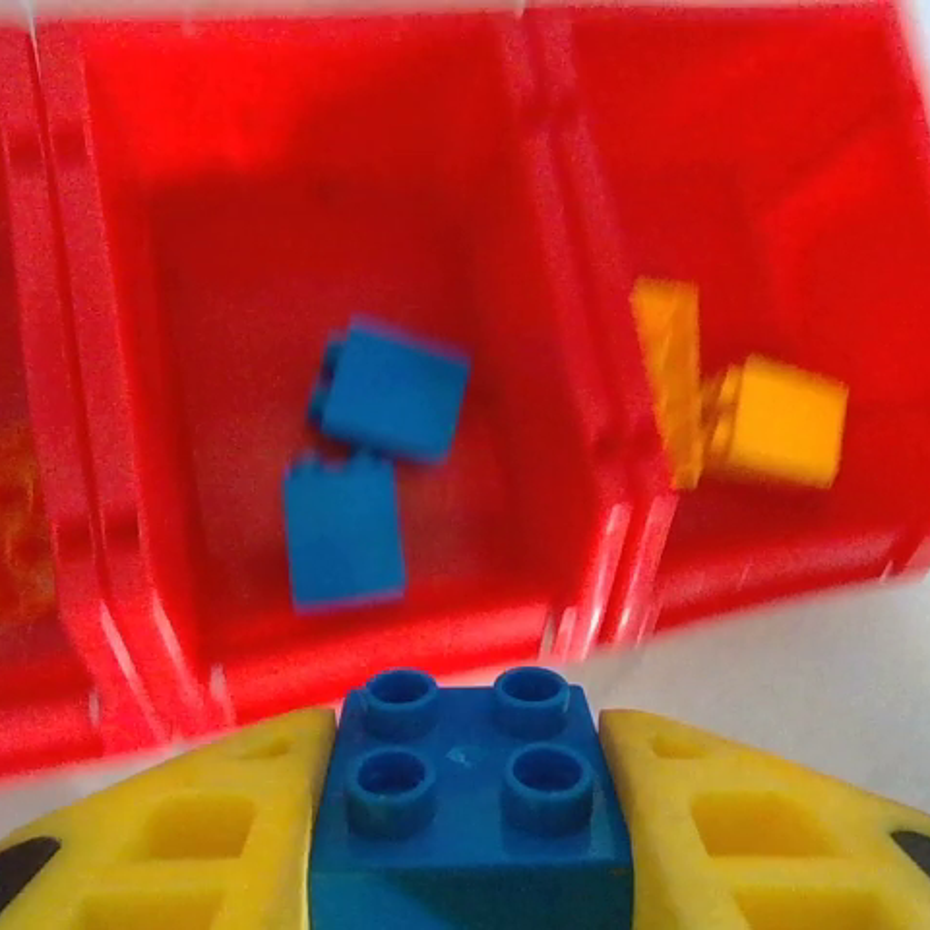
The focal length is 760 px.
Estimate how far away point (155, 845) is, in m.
0.065
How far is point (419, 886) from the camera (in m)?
0.067
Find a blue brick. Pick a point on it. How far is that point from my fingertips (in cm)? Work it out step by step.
Where the fingertips would meet: at (469, 755), depth ~ 9.3 cm
Blue brick: at (433, 841), depth ~ 6.9 cm
Forward = object depth - fingertip depth = 6.9 - 9.3 = -2.4 cm
Right of the fingertips ~ -0.4 cm
Down from the fingertips ~ -0.1 cm
Straight-line distance = sqrt(forward**2 + right**2 + down**2) = sqrt((-2.4)**2 + (-0.4)**2 + (-0.1)**2) = 2.4 cm
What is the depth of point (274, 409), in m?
0.246
